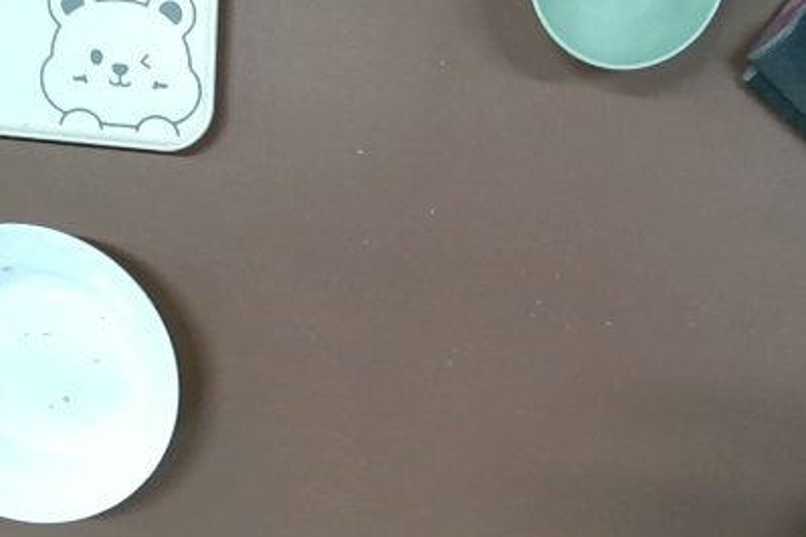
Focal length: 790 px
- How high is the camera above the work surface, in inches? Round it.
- The camera is at 22in.
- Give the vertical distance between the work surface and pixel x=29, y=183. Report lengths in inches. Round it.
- Its height is 0in.
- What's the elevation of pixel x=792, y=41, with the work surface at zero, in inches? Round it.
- It's 1in up.
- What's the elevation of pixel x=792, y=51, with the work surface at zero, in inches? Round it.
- It's 1in up.
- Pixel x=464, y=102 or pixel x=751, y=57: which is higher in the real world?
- Pixel x=751, y=57 is higher.
